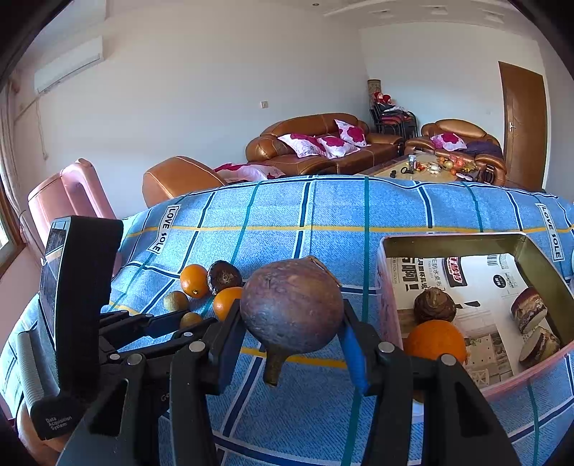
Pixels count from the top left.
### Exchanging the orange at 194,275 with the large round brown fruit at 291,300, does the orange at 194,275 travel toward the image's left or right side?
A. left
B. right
B

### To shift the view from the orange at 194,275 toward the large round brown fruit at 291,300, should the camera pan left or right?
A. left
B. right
B

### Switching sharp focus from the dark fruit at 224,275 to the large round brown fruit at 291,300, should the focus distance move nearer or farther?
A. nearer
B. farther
A

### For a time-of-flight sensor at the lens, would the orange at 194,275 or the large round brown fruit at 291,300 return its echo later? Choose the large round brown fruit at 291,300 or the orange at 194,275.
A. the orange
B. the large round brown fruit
A

